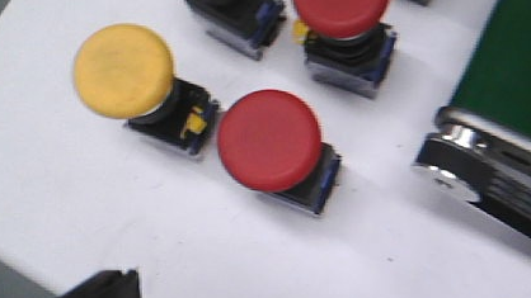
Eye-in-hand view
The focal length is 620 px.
Quick check: width of the red button seen at <268, 138>? Report lengths in cm. Round it. Answer in a sentence.
That'd be about 4 centimeters.
Guess how far the red button seen at <268, 138> is from the lens. Report lengths in cm. Round it. Answer in a sentence.
It's roughly 22 centimeters from the lens.
